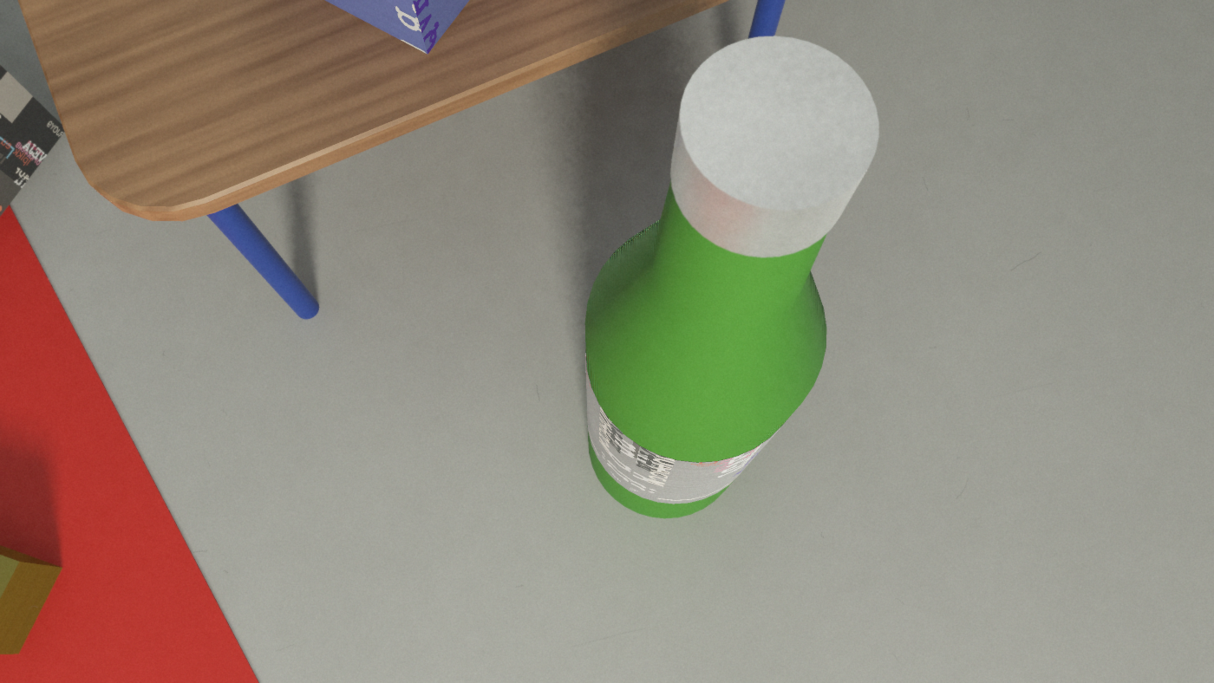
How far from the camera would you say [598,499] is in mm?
348

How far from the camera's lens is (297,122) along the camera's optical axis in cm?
25.5

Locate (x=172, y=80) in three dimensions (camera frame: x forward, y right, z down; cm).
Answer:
(25.9, -12.4, -7.5)

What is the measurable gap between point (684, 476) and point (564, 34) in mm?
133

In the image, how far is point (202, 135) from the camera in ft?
0.83

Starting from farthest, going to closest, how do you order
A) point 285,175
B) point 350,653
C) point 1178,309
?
point 1178,309, point 350,653, point 285,175

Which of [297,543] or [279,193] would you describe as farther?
[279,193]

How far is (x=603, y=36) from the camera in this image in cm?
26.6

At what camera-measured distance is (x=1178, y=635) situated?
335 millimetres

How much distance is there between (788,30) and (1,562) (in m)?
0.38

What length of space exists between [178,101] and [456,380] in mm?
148

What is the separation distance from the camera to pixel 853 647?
33.2 cm

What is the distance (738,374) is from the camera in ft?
0.63

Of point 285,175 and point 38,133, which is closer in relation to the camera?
point 285,175

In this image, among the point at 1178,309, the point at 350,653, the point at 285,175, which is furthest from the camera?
the point at 1178,309

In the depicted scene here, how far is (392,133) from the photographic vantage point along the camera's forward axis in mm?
259

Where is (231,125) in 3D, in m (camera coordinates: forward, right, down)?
(0.254, -0.106, -0.061)

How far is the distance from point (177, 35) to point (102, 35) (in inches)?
0.85

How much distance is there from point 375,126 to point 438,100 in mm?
19

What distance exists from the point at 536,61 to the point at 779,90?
0.459 ft

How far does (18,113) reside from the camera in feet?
1.20

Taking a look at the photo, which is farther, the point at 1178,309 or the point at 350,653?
the point at 1178,309

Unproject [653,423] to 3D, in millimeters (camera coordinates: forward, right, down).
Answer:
(214, 11, 19)
